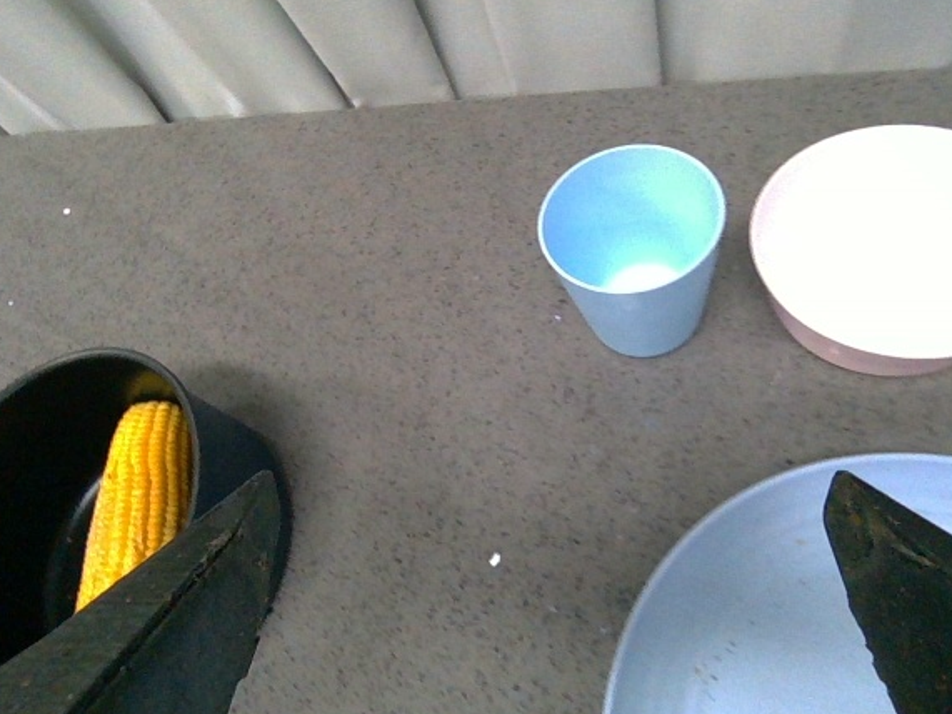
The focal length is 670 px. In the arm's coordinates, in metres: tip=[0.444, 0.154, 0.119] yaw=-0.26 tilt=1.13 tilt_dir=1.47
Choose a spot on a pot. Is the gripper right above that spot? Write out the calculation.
Pot: at (17, 434)
Going straight down, the gripper lands at: (651, 663)
Offset right in the picture ≈ -0.317 m
Offset up in the picture ≈ 0.112 m
Picture right, in the arm's axes = (cos(yaw), sin(yaw)) = (cos(-0.26), sin(-0.26)) = (0.966, -0.257)
Picture up, in the arm's axes = (-sin(yaw), cos(yaw)) = (0.257, 0.966)
Move = offset right * picture right + offset up * picture up = -0.317 * (0.966, -0.257) + 0.112 * (0.257, 0.966) = (-0.277, 0.190) m
New position = tip + move = (0.444, 0.154) + (-0.277, 0.190) = (0.167, 0.344) m
Distance to move = sqrt((-0.277)^2 + 0.190^2) = 0.336 m
Lined up (within 0.02 m)? 0.336 >= 0.02, so no
